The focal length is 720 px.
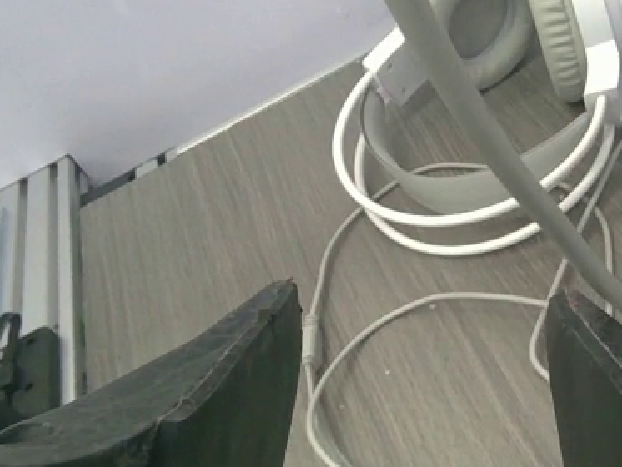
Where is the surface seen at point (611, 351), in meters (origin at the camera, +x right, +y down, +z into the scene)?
(0.044, 0.017, 0.100)

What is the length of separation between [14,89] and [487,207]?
1.459ft

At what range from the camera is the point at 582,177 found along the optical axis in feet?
1.361

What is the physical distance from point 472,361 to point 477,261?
0.066 metres

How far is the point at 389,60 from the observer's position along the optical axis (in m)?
0.485

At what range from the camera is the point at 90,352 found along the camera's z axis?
50.8cm

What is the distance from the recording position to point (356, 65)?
0.598m

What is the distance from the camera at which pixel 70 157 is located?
0.700m

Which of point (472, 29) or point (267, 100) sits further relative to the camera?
point (267, 100)

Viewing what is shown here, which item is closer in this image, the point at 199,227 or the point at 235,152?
the point at 199,227

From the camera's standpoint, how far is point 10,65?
63.4 cm

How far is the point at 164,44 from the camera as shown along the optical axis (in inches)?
25.57

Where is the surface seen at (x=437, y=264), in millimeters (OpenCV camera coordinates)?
(76, 18, 422)

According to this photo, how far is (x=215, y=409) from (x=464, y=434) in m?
0.274

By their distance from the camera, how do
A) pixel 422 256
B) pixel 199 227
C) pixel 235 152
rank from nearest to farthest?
pixel 422 256 < pixel 199 227 < pixel 235 152

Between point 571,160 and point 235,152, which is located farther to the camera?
point 235,152

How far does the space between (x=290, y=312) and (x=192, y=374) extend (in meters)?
0.045

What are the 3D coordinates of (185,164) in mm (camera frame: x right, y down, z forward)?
(-98, -57, 609)

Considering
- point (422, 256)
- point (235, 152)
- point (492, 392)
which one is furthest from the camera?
point (235, 152)

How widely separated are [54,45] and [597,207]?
18.24 inches

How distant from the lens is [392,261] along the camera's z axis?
44.1 centimetres

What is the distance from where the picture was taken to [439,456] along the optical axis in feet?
1.134

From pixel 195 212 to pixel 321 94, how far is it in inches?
5.45
